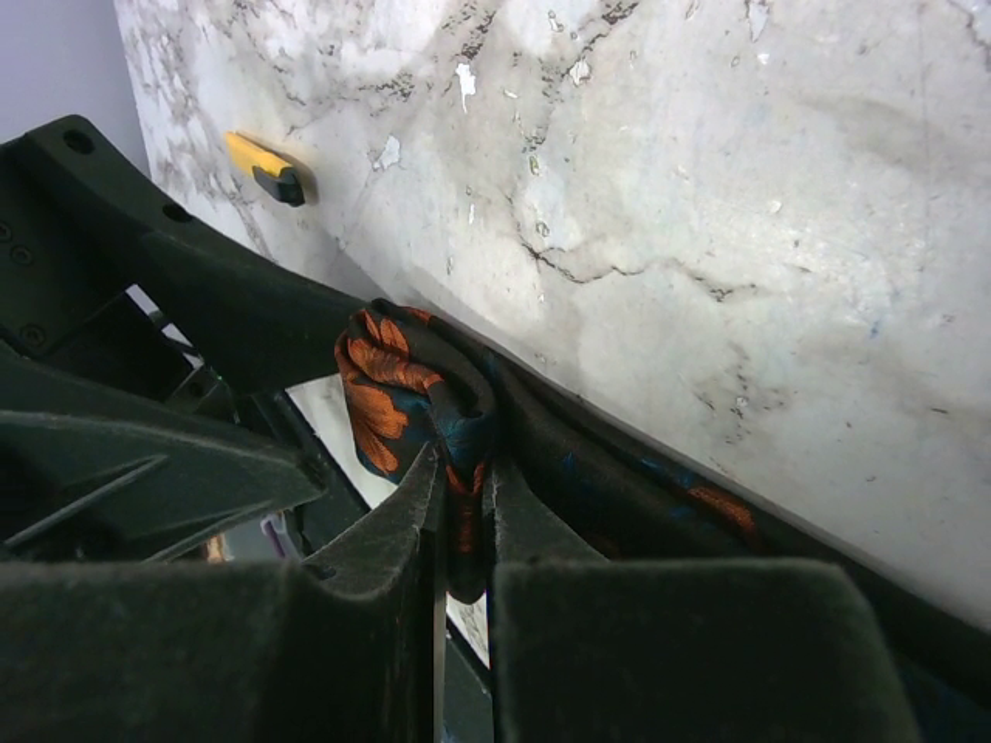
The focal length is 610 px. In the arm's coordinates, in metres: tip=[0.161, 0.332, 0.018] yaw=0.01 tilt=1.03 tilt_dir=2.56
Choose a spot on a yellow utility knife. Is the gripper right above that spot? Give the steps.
Yellow utility knife: at (273, 174)
Where the gripper would land: (506, 444)
Offset right in the picture ≈ -0.120 m
Offset up in the picture ≈ 0.062 m
Picture right, in the arm's axes = (cos(yaw), sin(yaw)) = (cos(0.01), sin(0.01)) = (1.000, 0.010)
Picture up, in the arm's axes = (-sin(yaw), cos(yaw)) = (-0.010, 1.000)
Move = offset right × picture right + offset up × picture up = -0.120 × (1.000, 0.010) + 0.062 × (-0.010, 1.000) = (-0.121, 0.061) m
New position = tip + move = (0.161, 0.332) + (-0.121, 0.061) = (0.040, 0.393) m
Distance to move = √((-0.121)² + 0.061²) = 0.136 m
Lined up (within 0.02 m)? 0.136 ≥ 0.02, so no
